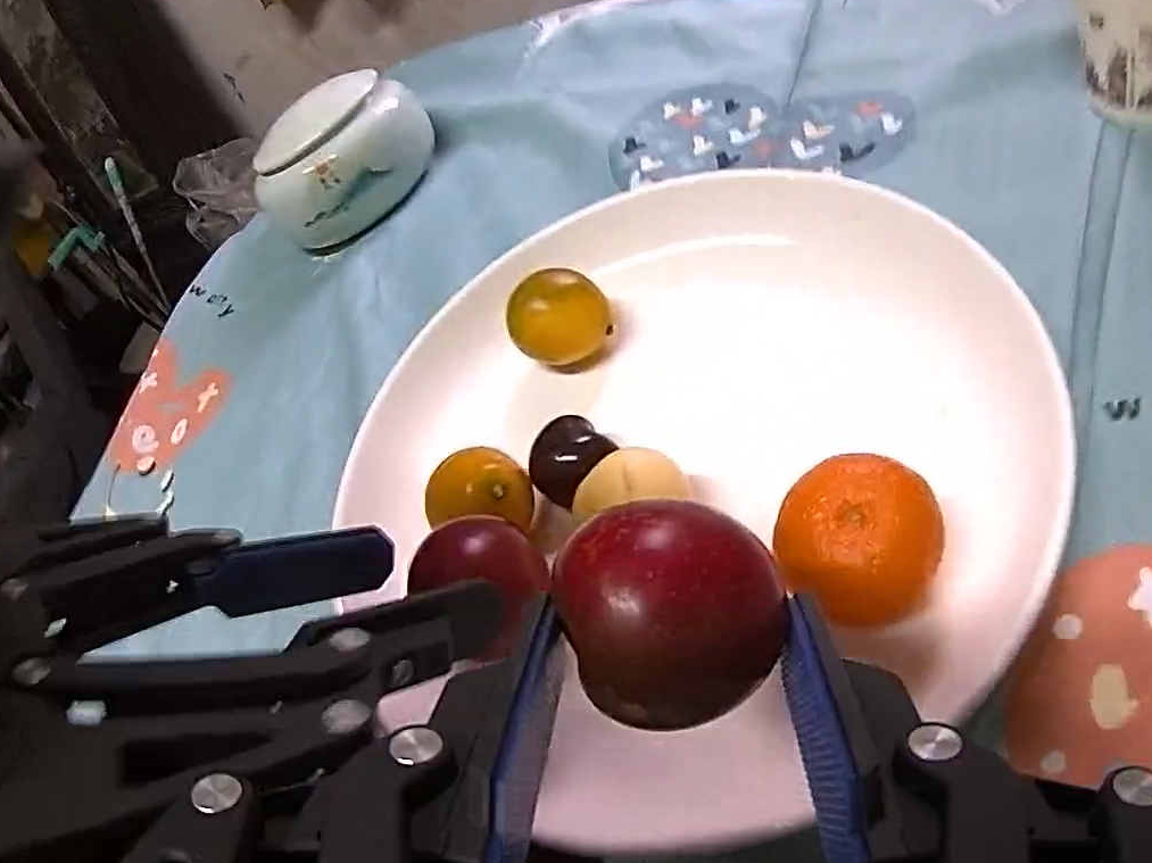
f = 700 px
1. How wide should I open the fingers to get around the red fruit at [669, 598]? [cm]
3.5 cm.
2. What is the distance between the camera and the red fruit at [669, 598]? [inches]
4.1 in.
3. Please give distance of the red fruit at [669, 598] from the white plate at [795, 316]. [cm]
17.7 cm.
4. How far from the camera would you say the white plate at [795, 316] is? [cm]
25.9 cm.
